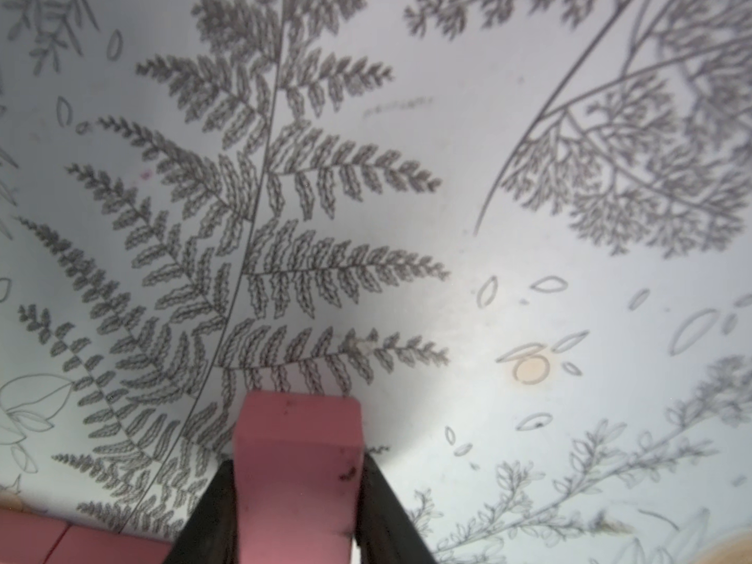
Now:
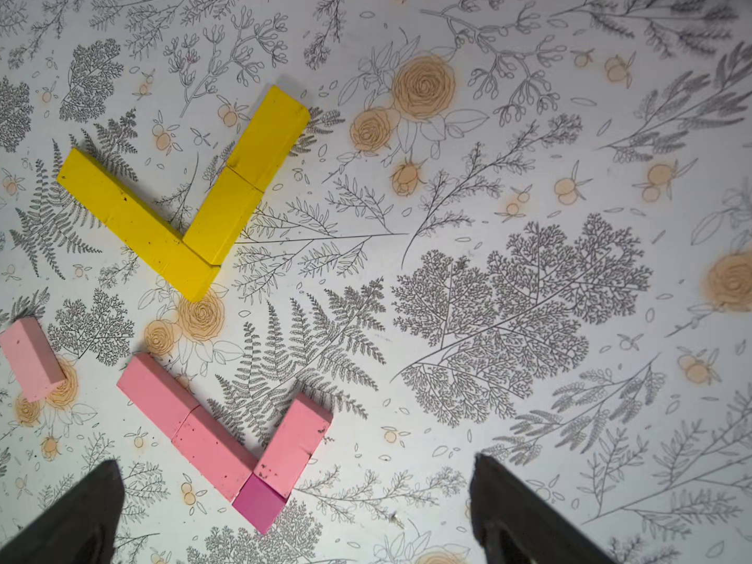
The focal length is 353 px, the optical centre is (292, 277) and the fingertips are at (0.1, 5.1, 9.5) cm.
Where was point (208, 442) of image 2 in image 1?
out of view
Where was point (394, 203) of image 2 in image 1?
out of view
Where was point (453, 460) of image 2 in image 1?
[740, 334]
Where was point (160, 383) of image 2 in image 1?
out of view
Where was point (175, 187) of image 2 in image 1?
out of view
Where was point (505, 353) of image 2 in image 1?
out of view
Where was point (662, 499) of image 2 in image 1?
out of view
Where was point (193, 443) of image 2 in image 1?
out of view
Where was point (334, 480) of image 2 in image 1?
[428, 518]
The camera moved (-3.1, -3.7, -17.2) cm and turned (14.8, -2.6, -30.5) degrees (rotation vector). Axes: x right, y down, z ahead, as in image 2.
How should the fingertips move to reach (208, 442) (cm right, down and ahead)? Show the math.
Same point in image 1: out of view, so can't triangulate
Estimated depth ≈ 25.7 cm
Right of the camera ≈ -6.2 cm
Down from the camera ≈ 11.3 cm
Offset = (right, down, depth) − fingertips = (-6.2, 11.3, 25.7) − (0.1, 5.1, 9.5) = (-6.3, 6.2, 16.2) cm
Between the fingers? no
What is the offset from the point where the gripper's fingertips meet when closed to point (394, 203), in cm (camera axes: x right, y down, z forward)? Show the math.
Same point in image 1: out of view, so can't triangulate
Estimated depth ≈ 24.0 cm
Right of the camera ≈ 6.9 cm
Down from the camera ≈ -4.7 cm
Offset = (right, down, depth) − fingertips = (6.9, -4.7, 24.0) − (0.1, 5.1, 9.5) = (6.8, -9.8, 14.5) cm
Between the fingers? no
